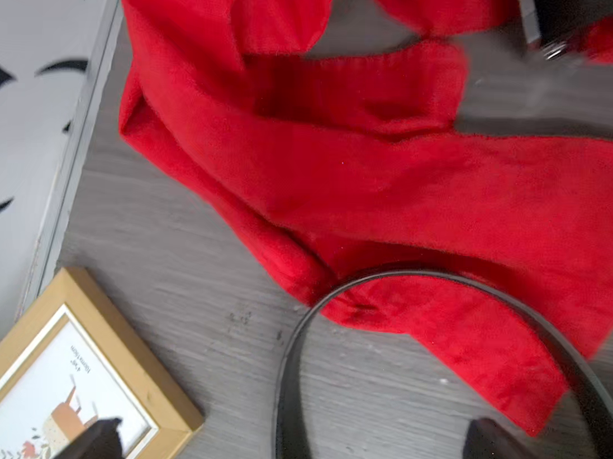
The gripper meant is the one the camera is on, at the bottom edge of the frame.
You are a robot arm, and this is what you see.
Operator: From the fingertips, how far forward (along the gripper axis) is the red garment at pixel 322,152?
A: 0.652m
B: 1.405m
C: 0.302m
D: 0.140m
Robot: D
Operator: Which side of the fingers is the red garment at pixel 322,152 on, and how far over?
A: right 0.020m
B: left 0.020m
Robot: A
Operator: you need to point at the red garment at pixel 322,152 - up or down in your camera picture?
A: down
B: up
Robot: B
